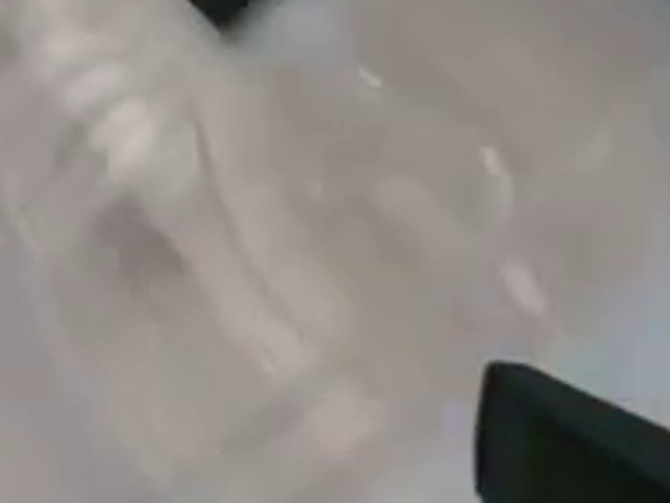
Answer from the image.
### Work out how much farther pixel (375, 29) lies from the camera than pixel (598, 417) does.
by 0.223m

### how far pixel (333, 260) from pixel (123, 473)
The distance is about 0.078m.

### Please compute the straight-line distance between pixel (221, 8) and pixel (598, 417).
Best guess: 0.257m.

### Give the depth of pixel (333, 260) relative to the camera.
Maybe 0.300m.

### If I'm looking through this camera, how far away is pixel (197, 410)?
About 0.293m from the camera.

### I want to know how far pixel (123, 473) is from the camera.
Approximately 0.291m.

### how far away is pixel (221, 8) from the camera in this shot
Close to 0.335m.

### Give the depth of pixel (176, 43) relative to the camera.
Pixel (176, 43) sits about 0.335m away.

